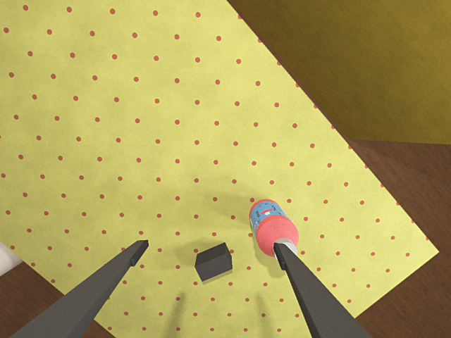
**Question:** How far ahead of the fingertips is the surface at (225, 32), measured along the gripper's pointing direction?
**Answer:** 27.8 centimeters.

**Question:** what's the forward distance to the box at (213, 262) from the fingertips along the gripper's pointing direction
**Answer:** 23.3 centimeters.

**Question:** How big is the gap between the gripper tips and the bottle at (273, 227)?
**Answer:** 19.9 centimeters.

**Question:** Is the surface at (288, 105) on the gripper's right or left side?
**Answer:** Right.

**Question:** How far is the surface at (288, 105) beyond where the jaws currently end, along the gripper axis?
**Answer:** 28.2 centimeters.

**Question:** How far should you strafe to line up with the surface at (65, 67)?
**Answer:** Left by 26.8 centimeters.

